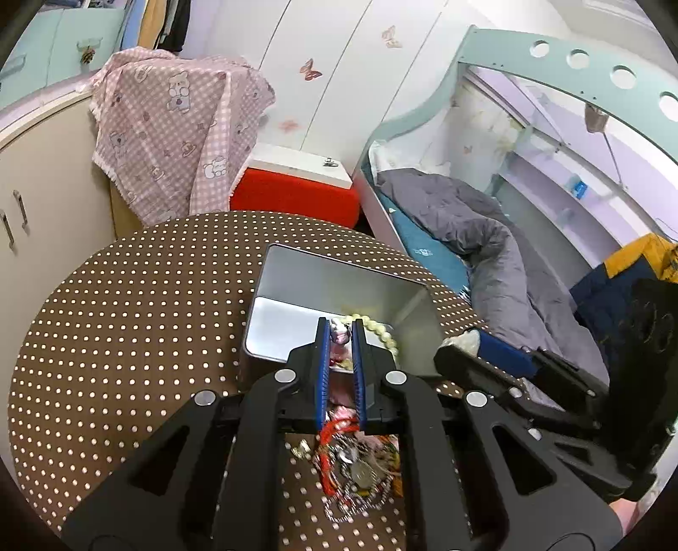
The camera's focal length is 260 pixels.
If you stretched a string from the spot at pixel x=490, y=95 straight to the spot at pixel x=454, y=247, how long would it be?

3.8 ft

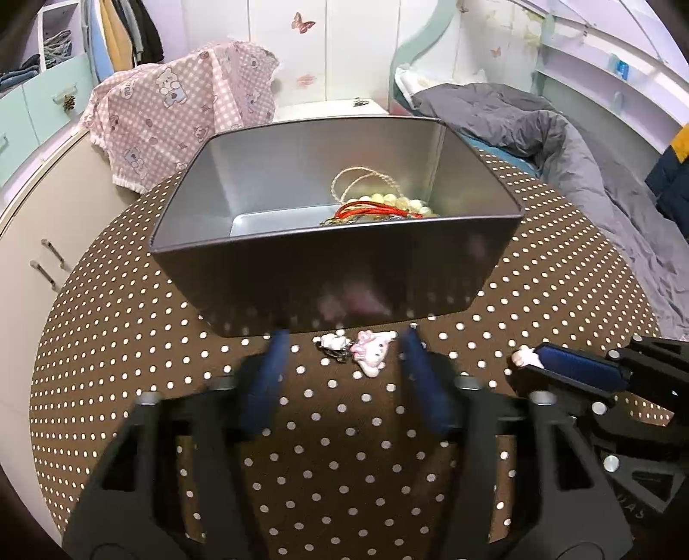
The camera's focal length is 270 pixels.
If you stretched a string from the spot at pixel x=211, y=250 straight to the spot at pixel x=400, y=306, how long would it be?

0.3 ft

